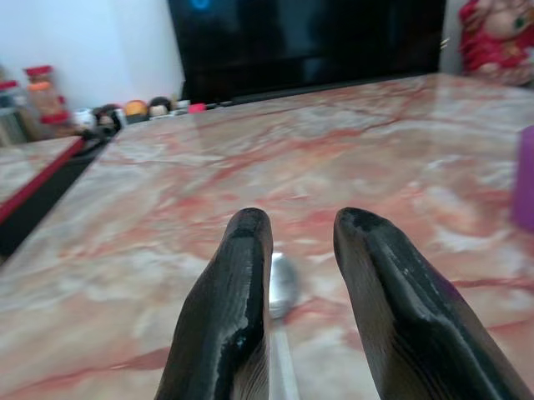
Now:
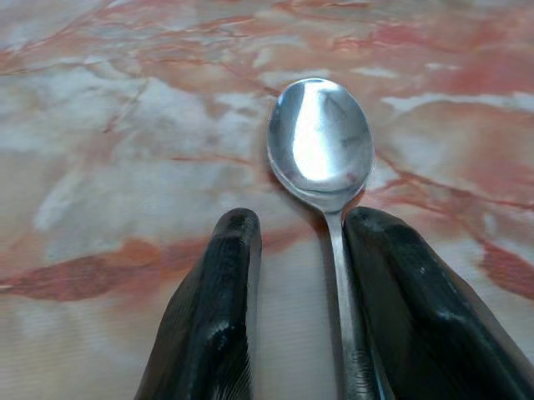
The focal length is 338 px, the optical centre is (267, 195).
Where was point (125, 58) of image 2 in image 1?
[171, 241]
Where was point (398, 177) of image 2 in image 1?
[310, 299]
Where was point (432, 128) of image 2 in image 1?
[331, 271]
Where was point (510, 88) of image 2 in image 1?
hidden
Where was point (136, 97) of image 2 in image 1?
[179, 265]
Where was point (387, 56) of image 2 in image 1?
[315, 230]
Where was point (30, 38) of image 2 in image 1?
[116, 232]
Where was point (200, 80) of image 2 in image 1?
[213, 252]
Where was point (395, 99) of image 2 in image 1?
[314, 256]
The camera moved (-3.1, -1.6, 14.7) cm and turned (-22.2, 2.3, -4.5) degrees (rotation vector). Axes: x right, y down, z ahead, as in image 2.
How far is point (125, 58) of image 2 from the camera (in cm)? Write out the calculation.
Same point in image 1: (171, 241)
Lens distortion: small
Without the rotation = (171, 241) rotated by (22.2, -2.3, 4.5) degrees = (155, 99)
Parallax in y = 99 − 58 = 41 px
Pixels from centre = 99 − 195 = -96 px
Depth = (focal length × move down − pixels from centre × move ahead) ÷ parallax = (338 × (-1.6) − (-96) × 14.7) ÷ 41 = (-540.8 − (-1411.2)) ÷ 41 = 870.4 ÷ 41 = 21.2 cm
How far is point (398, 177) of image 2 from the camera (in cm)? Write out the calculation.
Same point in image 1: (310, 299)
Lens distortion: small
Without the rotation = (310, 299) rotated by (22.2, -2.3, 4.5) degrees = (292, 167)
Parallax in x = 292 − 398 = -106 px
Pixels from centre = 292 − 267 = 25 px
Depth = (focal length × move right − pixels from centre × move ahead) ÷ parallax = (338 × (-3.1) − 25 × 14.7) ÷ (-106) = (-1047.8 − 367.5) ÷ (-106) = -1415.3 ÷ (-106) = 13.4 cm
